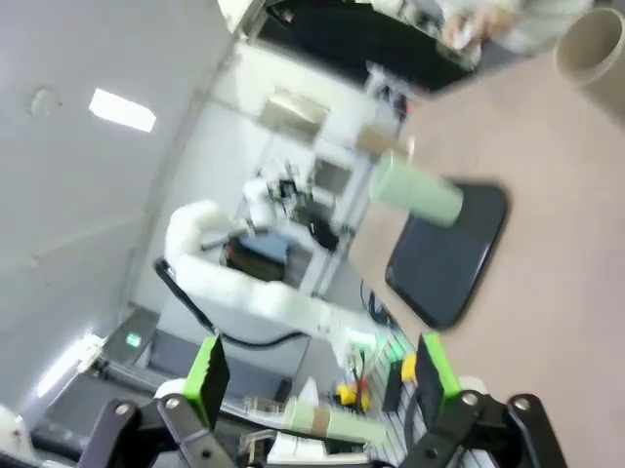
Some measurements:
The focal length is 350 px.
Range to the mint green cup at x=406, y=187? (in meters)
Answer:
approximately 0.575m
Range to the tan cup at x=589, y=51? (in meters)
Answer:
approximately 0.205m
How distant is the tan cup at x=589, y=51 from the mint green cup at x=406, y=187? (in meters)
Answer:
approximately 0.387m
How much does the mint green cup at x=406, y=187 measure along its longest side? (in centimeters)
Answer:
approximately 17.4cm
